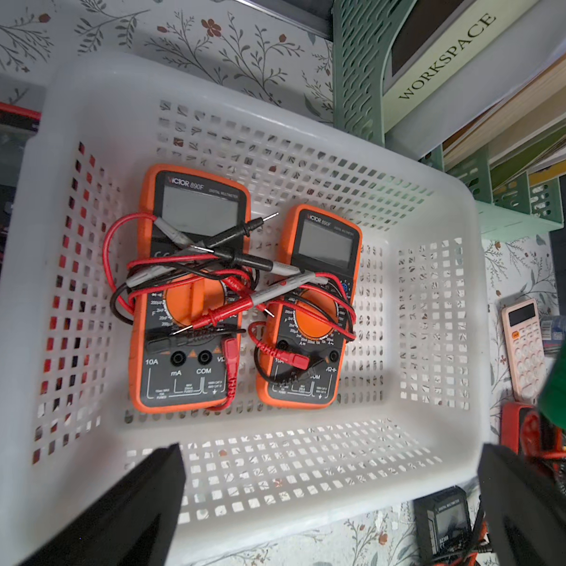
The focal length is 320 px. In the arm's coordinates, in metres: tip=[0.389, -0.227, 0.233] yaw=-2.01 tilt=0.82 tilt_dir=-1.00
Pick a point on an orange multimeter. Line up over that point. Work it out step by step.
Orange multimeter: at (178, 378)
Where the gripper would land: (213, 393)
Error right in the image ≈ -0.027 m
Error up in the image ≈ 0.012 m
Image right, in the arm's axes = (cos(yaw), sin(yaw)) = (cos(-2.01), sin(-2.01)) = (-0.425, -0.905)
Image up, in the arm's axes = (-sin(yaw), cos(yaw)) = (0.905, -0.425)
Move = error right × image right + error up × image up = -0.027 × (-0.425, -0.905) + 0.012 × (0.905, -0.425) = (0.022, 0.019) m
New position = tip + move = (0.389, -0.227) + (0.022, 0.019) = (0.411, -0.208) m
Distance to move = √(0.022² + 0.019²) = 0.029 m
Lined up already (within 0.02 m)? 0.029 ≥ 0.02, so no
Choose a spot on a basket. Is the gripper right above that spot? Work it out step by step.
Basket: at (285, 470)
Where the gripper would land: (213, 393)
Error right in the image ≈ 0.053 m
Error up in the image ≈ -0.054 m
Image right, in the arm's axes = (cos(yaw), sin(yaw)) = (cos(-2.01), sin(-2.01)) = (-0.425, -0.905)
Image up, in the arm's axes = (-sin(yaw), cos(yaw)) = (0.905, -0.425)
Move = error right × image right + error up × image up = 0.053 × (-0.425, -0.905) + (-0.054) × (0.905, -0.425) = (-0.071, -0.025) m
New position = tip + move = (0.389, -0.227) + (-0.071, -0.025) = (0.318, -0.252) m
Distance to move = √((-0.071)² + (-0.025)²) = 0.075 m
Lined up (within 0.02 m)? 0.075 ≥ 0.02, so no
